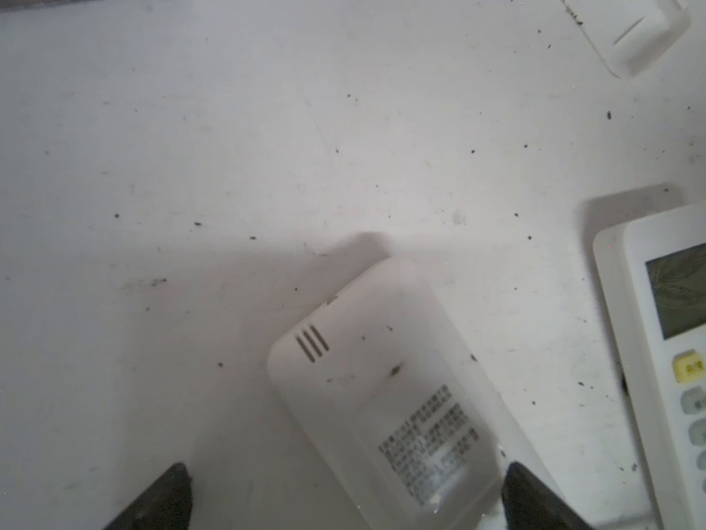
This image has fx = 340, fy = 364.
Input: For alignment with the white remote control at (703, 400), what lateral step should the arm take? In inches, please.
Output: Right by 5.0 in
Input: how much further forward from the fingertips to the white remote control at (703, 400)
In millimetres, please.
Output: 25 mm
